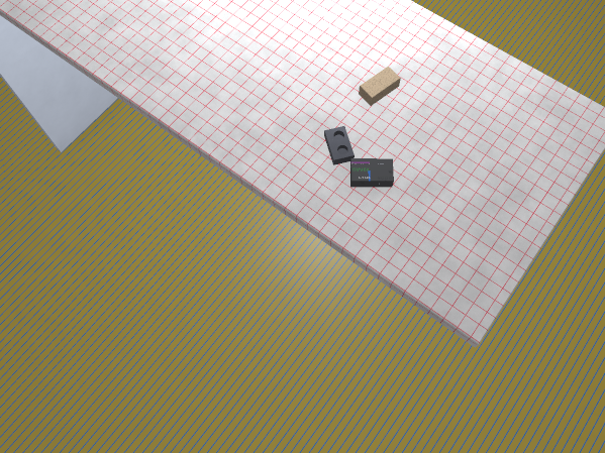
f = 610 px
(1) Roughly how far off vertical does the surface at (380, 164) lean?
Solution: 90°
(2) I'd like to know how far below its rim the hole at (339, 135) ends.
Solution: 1.4 centimeters
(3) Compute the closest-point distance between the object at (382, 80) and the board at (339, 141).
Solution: 7.6 centimeters
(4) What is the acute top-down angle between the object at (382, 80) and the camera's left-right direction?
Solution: 38°
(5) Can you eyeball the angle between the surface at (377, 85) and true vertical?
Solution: 89°
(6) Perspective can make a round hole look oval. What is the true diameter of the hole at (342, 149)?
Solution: 2.0 centimeters
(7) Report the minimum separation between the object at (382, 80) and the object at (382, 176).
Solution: 12.9 centimeters
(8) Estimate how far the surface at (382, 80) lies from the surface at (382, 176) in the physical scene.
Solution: 20.5 centimeters
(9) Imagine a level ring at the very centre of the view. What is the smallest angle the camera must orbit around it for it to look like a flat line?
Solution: 68°
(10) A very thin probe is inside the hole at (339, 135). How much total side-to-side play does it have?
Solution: 2.0 centimeters
